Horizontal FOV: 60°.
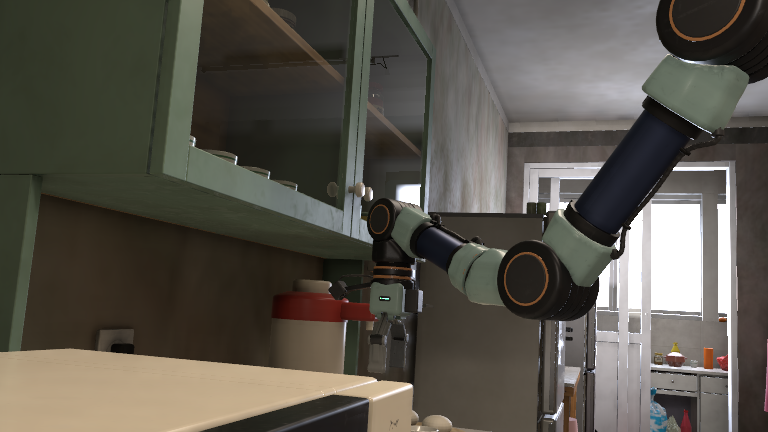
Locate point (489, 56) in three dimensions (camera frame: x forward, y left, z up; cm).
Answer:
(430.7, -67.7, 102.4)

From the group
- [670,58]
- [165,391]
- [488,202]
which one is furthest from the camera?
[488,202]

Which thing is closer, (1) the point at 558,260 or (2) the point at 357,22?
(1) the point at 558,260

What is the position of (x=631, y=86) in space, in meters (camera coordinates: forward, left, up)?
(4.695, -1.732, 0.906)

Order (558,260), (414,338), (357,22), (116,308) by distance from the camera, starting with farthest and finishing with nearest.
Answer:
(414,338), (357,22), (116,308), (558,260)

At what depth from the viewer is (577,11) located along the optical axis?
3603mm

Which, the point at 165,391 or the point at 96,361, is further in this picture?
the point at 96,361

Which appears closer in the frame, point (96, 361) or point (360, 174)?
point (96, 361)

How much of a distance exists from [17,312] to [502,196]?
4.912 meters

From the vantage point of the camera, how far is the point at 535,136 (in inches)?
223.48

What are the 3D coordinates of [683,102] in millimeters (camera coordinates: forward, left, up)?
(698, -311, 118)

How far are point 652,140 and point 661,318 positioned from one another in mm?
6523

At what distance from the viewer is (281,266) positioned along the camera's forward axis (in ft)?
5.539

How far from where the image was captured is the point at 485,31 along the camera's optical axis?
3.929 metres

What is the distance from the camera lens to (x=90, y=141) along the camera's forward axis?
77.5 cm

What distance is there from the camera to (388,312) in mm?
1021

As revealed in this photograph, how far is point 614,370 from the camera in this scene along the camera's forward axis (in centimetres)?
525.6

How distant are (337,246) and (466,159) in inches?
101.04

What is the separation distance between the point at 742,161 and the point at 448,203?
294.0 cm

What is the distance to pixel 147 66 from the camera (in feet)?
2.515

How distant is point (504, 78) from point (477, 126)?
0.583m

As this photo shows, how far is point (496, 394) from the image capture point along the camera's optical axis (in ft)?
8.985

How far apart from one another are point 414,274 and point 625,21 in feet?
6.702
